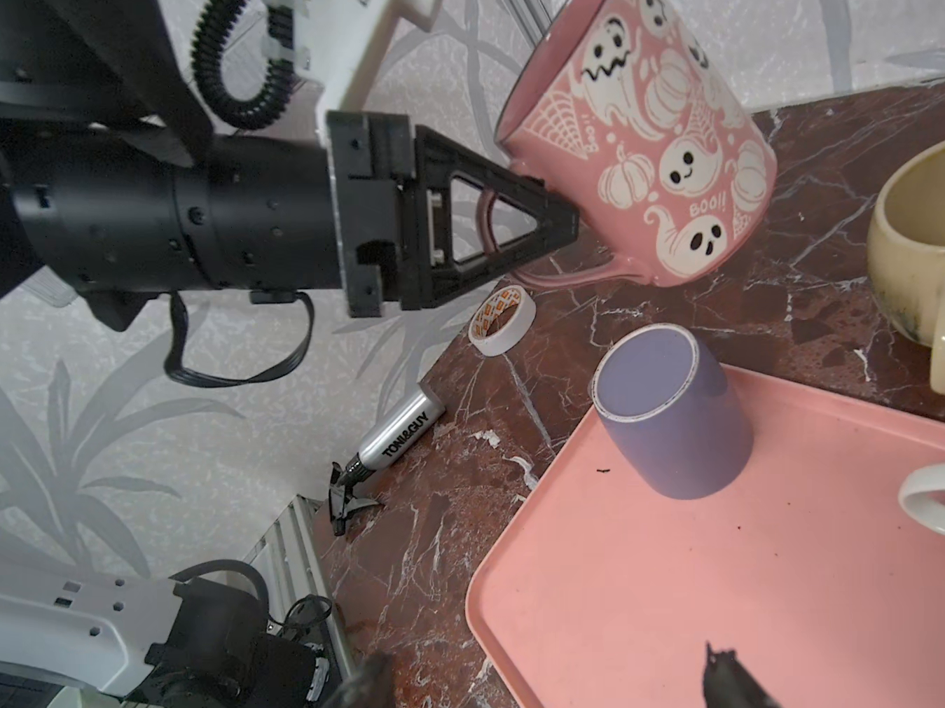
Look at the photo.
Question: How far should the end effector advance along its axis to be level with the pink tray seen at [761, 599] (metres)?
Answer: About 0.133 m.

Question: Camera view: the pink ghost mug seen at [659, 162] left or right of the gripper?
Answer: The pink ghost mug seen at [659, 162]? right.

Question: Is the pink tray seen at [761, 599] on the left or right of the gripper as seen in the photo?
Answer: Confirmed: right.

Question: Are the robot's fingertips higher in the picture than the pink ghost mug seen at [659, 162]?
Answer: No.

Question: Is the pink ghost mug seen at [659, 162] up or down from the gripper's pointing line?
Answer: You'd move up.

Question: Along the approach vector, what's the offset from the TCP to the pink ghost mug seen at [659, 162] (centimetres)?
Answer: 16.2 cm in the pointing direction.

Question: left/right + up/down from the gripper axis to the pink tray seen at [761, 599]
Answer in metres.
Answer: It's 0.128 m to the right and 0.128 m down.

